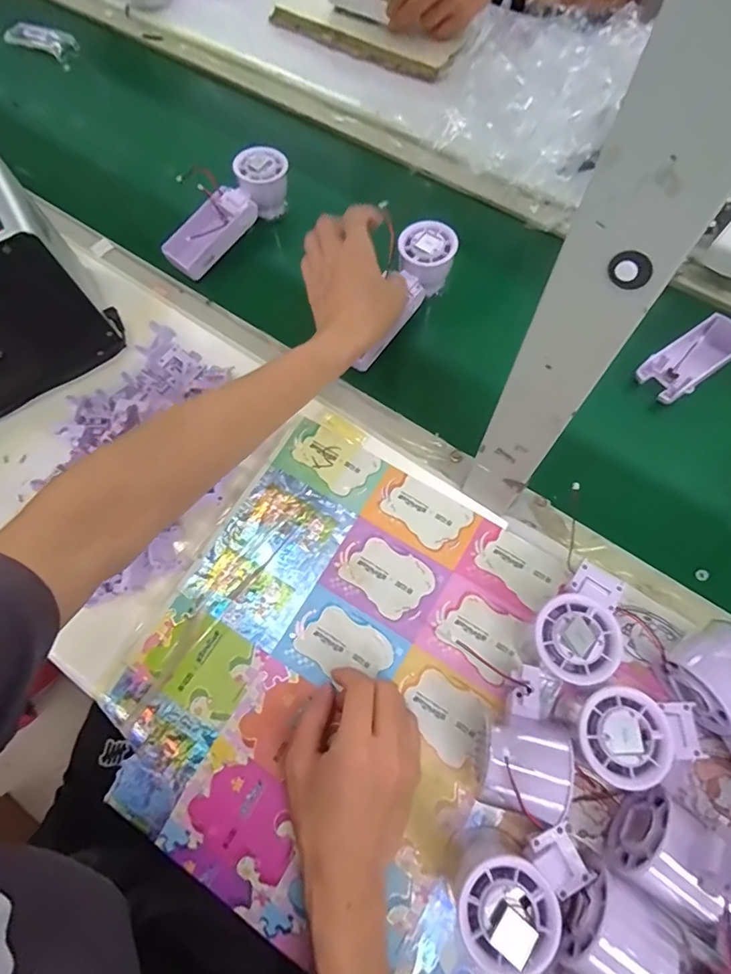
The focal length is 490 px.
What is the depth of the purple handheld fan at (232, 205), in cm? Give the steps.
Opposite edges: (284, 154), (185, 275)
Real size: about 17.3 cm
Size in the image = sqrt((284 - 185)^2 + (275 - 154)^2) = 156 px
Depth = focal length * real size / size in the image = 490 * 17.3 / 156 = 54.3 cm
